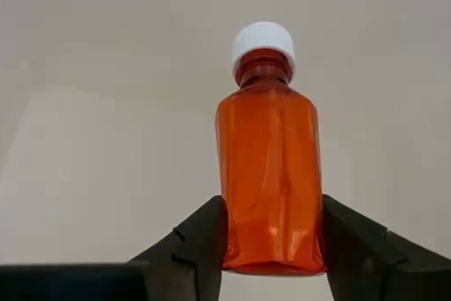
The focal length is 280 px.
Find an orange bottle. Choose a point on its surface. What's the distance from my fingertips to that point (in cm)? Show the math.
Where the fingertips would meet: at (270, 207), depth ≈ 10.9 cm
Orange bottle: at (266, 117), depth ≈ 9.6 cm
Forward = object depth - fingertip depth = 9.6 - 10.9 = -1.3 cm
Right of the fingertips ≈ -0.2 cm
Down from the fingertips ≈ -3.2 cm
Distance = sqrt(forward^2 + right^2 + down^2) = sqrt((-1.3)^2 + (-0.2)^2 + (-3.2)^2) = 3.5 cm
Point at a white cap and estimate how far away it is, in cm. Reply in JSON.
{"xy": [264, 34], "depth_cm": 10.9}
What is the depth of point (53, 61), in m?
0.266
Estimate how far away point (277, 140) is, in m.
0.093
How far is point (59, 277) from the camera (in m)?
0.035
